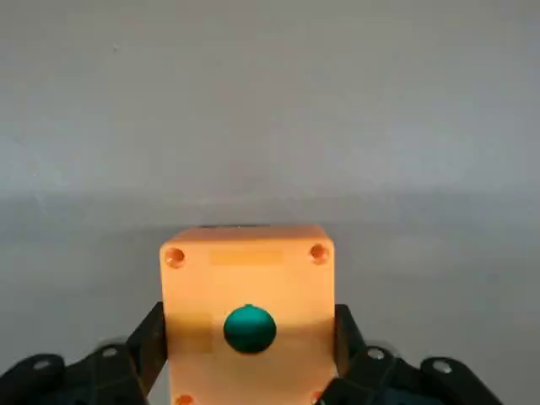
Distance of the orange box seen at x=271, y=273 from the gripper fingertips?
1.2 in
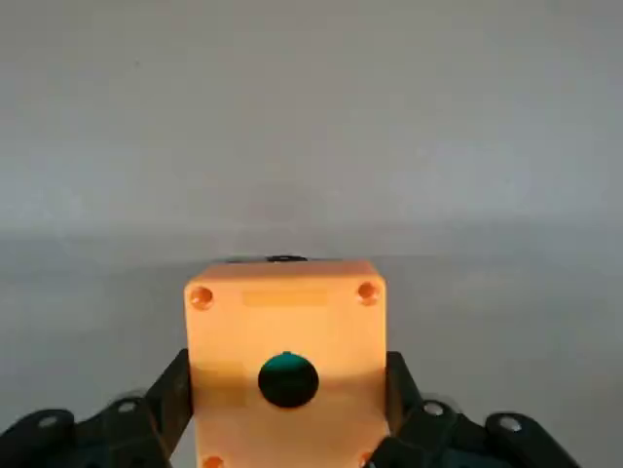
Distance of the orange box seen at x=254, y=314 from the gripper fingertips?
1.5 in
